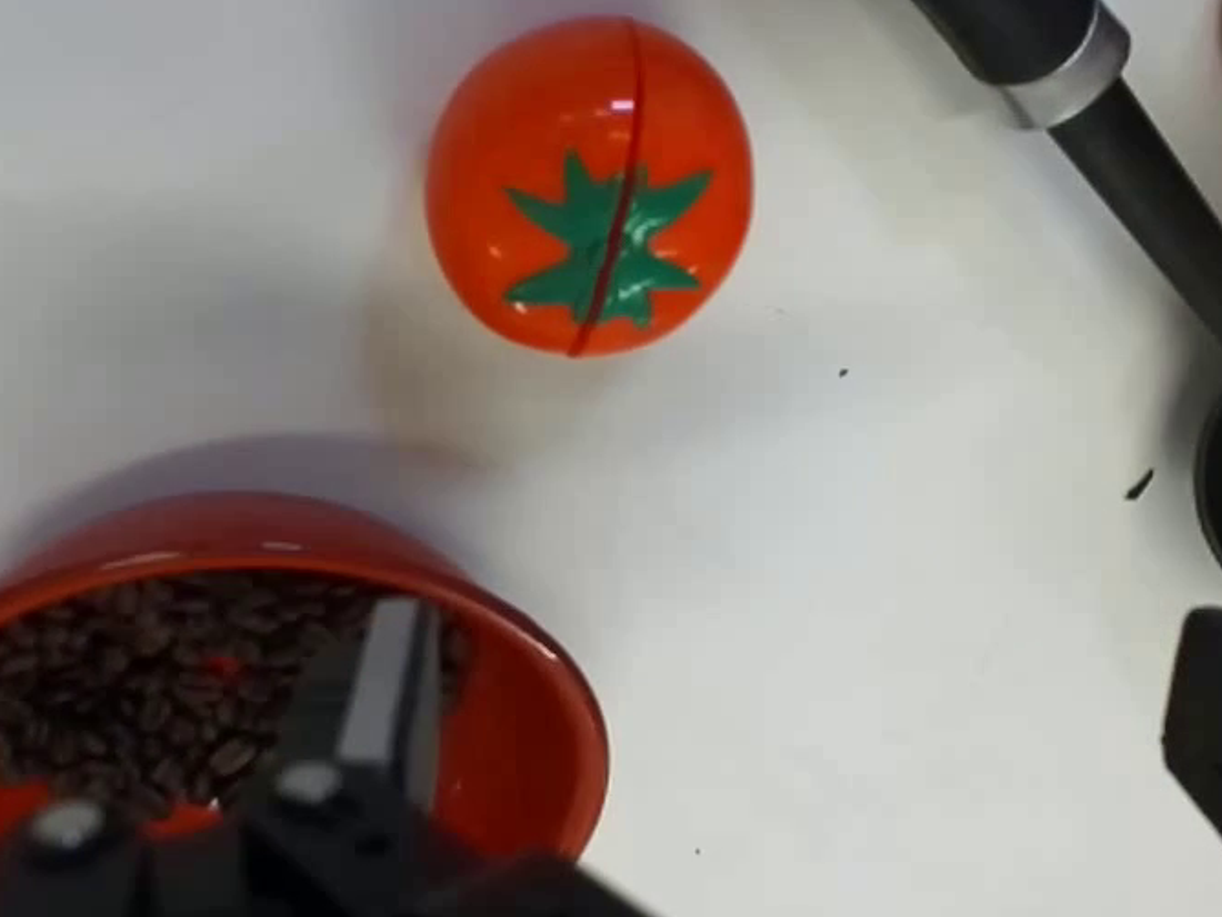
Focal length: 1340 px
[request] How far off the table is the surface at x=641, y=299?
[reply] roughly 4.4 cm
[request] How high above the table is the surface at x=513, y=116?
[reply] roughly 3.7 cm
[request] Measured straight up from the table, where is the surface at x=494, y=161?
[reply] roughly 4.0 cm
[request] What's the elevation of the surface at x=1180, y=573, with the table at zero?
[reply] roughly 0.0 cm
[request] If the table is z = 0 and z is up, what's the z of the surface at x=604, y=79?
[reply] roughly 3.6 cm
